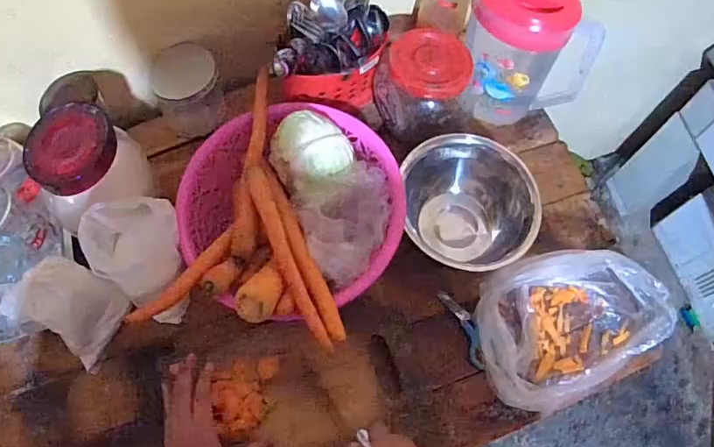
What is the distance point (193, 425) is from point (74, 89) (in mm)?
446

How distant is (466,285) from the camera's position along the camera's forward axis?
676mm

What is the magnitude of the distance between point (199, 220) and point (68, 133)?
0.618ft

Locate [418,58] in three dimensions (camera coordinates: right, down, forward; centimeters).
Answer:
(7.6, -20.4, 64.2)

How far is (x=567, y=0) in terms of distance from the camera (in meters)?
0.586

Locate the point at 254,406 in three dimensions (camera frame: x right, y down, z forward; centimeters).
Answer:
(-11.5, 20.2, 57.0)

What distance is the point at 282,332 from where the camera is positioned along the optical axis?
0.634 m

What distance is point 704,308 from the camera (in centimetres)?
150.3

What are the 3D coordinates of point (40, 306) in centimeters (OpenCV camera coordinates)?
(-32.6, 7.5, 48.3)

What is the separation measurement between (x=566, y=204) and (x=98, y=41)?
0.661m

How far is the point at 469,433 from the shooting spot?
1.959 ft

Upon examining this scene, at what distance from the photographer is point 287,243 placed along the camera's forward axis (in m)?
0.575

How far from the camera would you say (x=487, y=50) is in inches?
25.15

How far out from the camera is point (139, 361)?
0.614 m

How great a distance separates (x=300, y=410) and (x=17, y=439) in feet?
1.279

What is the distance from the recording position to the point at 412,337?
25.05 inches
